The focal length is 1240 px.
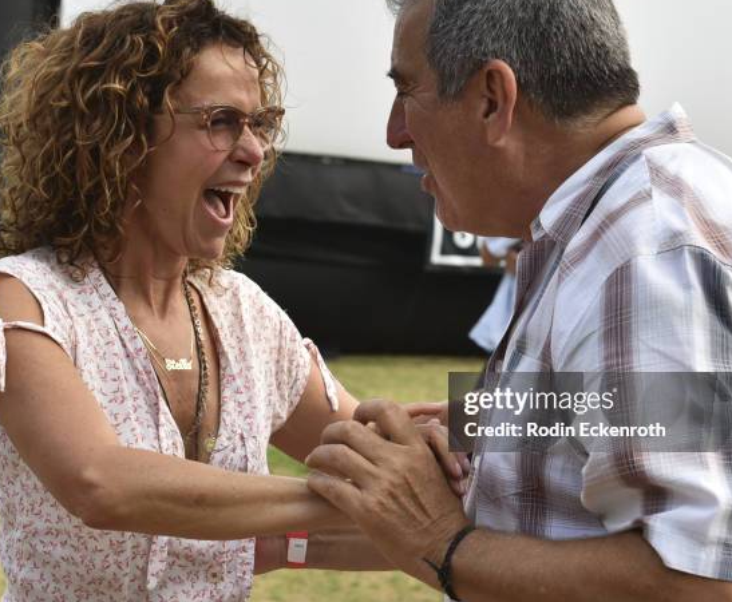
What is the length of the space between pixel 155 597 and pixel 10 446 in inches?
15.4

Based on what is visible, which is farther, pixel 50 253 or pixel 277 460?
pixel 277 460

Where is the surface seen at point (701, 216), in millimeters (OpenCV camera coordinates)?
(443, -112, 1635)

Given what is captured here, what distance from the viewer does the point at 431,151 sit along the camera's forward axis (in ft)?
6.90

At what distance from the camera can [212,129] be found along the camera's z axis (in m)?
2.62

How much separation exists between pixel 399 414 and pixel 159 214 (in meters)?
0.79

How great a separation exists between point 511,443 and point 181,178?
1.08m

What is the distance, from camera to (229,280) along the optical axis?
9.20 ft

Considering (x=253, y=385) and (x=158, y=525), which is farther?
(x=253, y=385)

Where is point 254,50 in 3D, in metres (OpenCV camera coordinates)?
(-0.24, -0.55, 2.72)

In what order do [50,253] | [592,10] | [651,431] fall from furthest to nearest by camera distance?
[50,253] → [592,10] → [651,431]

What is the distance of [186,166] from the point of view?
2620 millimetres

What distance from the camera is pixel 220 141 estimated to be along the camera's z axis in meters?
2.63

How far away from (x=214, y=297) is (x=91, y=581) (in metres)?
0.70

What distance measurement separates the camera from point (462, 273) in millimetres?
10002

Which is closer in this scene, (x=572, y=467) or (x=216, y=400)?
(x=572, y=467)

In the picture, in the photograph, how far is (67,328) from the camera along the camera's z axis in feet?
7.60

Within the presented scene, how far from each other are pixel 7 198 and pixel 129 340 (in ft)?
1.63

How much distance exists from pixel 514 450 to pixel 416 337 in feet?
28.0

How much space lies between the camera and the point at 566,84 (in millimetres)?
1913

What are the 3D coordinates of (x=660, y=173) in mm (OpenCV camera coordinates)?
(408, -177, 1719)

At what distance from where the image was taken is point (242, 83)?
2.66 m

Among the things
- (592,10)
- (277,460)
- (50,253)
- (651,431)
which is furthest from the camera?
(277,460)
